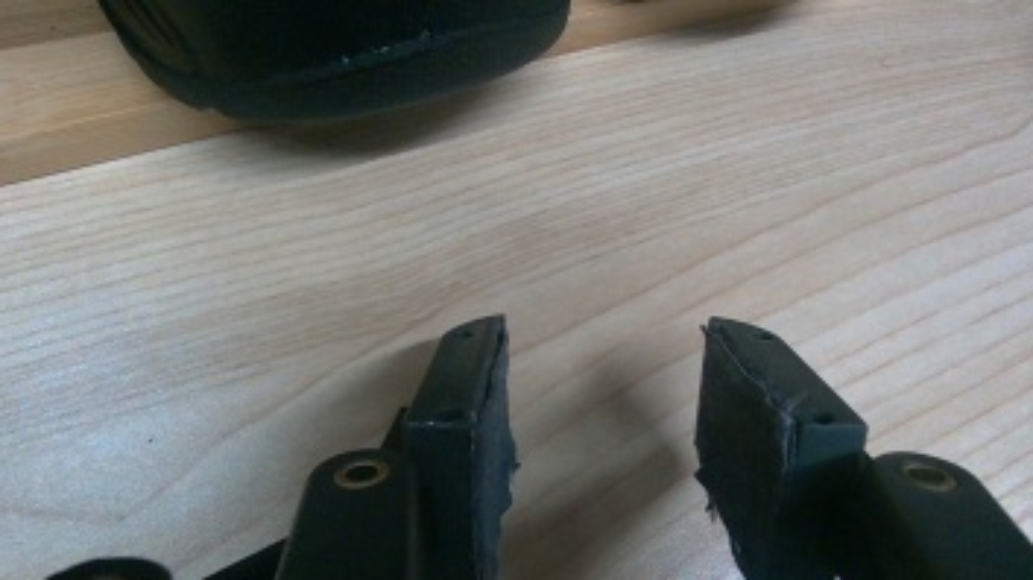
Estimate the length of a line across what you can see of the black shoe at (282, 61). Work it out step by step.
Real size ≈ 6.9 cm
Edges: (136, 61), (534, 61)
Size in the image = 534 − 136 = 398 px
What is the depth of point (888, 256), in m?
0.139
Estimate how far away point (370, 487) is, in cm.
6.7
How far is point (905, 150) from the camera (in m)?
0.152
